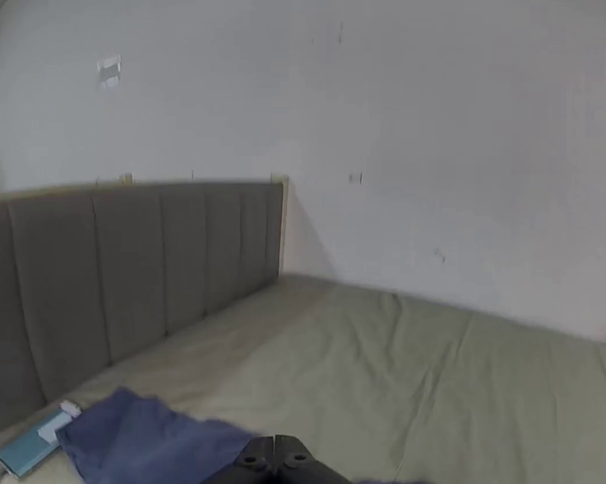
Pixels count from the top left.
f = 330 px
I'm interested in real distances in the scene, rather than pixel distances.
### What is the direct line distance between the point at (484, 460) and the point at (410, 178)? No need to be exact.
91 cm

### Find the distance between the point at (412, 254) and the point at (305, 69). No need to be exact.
79 cm

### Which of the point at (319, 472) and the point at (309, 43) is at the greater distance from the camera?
the point at (309, 43)

